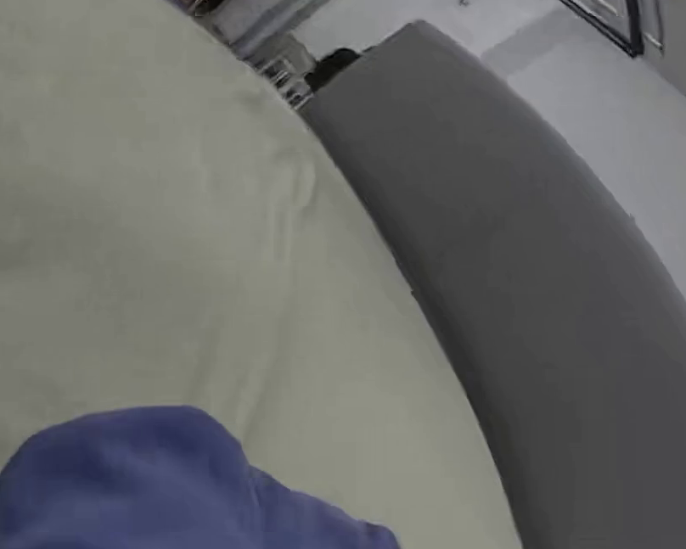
> Who's closer to the camera, the surface at (495, 338) or the surface at (270, 377)?
the surface at (270, 377)
> distance from camera to the surface at (441, 193)? [cm]
115.6 cm
> What depth would a depth sensor at the camera report for the surface at (592, 378)? [cm]
84.7 cm
> What's the depth to the surface at (319, 234)? [cm]
63.0 cm
> Along the viewing direction, how far away is the surface at (530, 67)? [cm]
786.1 cm
> camera to the surface at (585, 316) distance pls
[cm]
89.6 cm
> Could you tell me how far apart the surface at (585, 316) and the surface at (495, 338) really are? [cm]
18.8 cm
